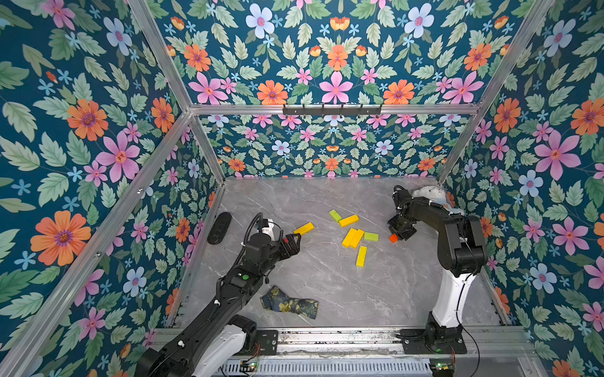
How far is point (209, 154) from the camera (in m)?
1.11
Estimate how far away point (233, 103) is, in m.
0.94
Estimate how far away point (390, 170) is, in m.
1.23
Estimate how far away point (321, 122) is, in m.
1.02
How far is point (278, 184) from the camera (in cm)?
120.5
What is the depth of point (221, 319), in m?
0.50
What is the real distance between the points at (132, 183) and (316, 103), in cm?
69.5
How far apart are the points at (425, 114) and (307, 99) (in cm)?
50.6
